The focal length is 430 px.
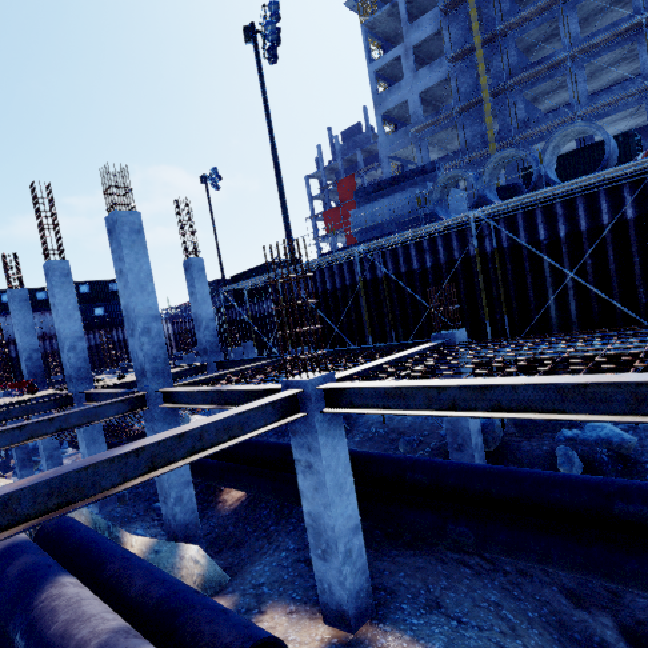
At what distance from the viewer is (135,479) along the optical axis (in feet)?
14.4

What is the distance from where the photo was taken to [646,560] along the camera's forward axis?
5.61m

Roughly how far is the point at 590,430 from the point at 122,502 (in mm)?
15013

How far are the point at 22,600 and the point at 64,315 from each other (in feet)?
30.9

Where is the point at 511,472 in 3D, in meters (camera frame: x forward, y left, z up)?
(7.06, -3.03, -2.45)

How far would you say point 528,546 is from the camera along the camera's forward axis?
6462mm

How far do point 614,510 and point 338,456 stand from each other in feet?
12.6

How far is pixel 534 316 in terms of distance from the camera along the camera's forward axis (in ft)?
42.8

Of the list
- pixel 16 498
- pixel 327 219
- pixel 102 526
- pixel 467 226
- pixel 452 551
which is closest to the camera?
pixel 16 498

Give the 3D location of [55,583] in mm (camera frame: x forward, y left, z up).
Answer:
(5365, 3621, -3495)

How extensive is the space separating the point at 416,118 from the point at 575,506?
131 ft

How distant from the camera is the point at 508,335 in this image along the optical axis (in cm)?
1342

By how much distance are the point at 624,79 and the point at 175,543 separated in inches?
1806

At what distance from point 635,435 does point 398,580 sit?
768 cm

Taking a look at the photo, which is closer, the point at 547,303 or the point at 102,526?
the point at 102,526

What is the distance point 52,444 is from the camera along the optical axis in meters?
16.2

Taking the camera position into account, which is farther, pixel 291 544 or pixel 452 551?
pixel 291 544

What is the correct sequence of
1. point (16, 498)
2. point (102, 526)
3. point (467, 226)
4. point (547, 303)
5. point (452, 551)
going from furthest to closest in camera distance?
point (467, 226) → point (547, 303) → point (102, 526) → point (452, 551) → point (16, 498)

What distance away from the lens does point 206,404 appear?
27.8 feet

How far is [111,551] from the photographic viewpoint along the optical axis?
665 centimetres

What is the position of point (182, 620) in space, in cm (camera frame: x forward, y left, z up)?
(476, 168, -349)

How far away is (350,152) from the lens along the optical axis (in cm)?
7817

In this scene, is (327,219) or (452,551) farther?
(327,219)
